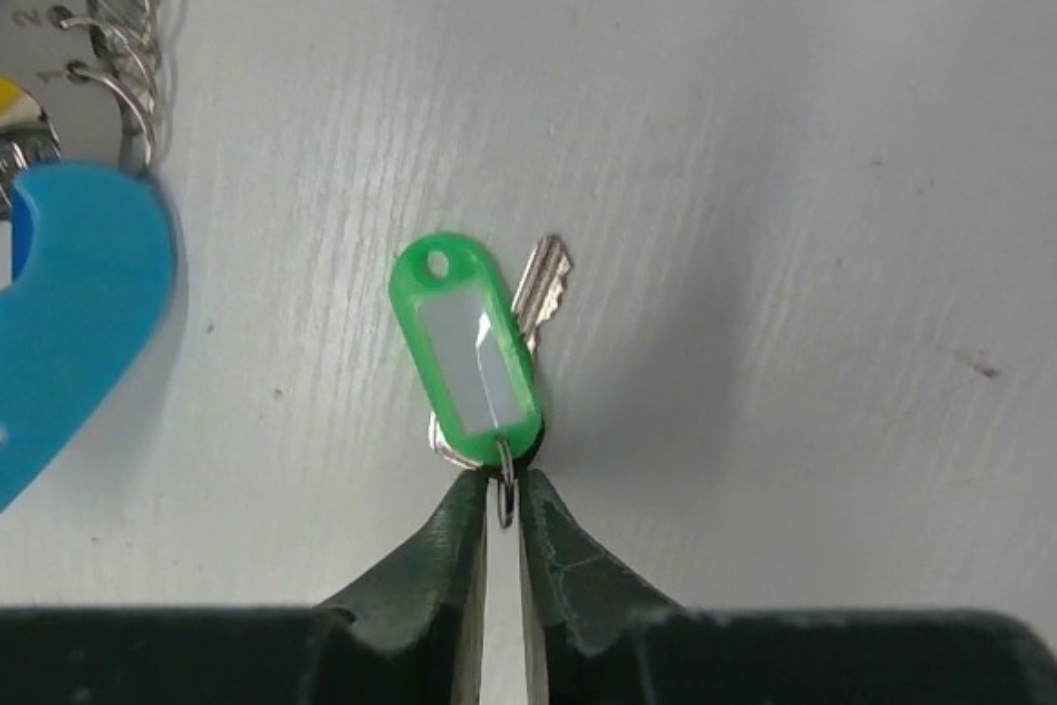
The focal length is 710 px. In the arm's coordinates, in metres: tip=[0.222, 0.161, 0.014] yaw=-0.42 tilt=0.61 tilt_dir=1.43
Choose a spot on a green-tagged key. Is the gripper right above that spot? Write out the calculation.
Green-tagged key: pixel (469, 349)
Spot straight below the gripper: (504, 479)
Gap right in the image ≈ -0.008 m
Gap up in the image ≈ 0.027 m
Image right, in the arm's axes = (cos(yaw), sin(yaw)) = (cos(-0.42), sin(-0.42)) = (0.913, -0.408)
Image up, in the arm's axes = (-sin(yaw), cos(yaw)) = (0.408, 0.913)
Move = gap right · image right + gap up · image up = -0.008 · (0.913, -0.408) + 0.027 · (0.408, 0.913) = (0.004, 0.028) m
New position = tip + move = (0.222, 0.161) + (0.004, 0.028) = (0.226, 0.189) m
Length of the move = √(0.004² + 0.028²) = 0.028 m
Lined up (within 0.02 m)? 0.028 ≥ 0.02, so no
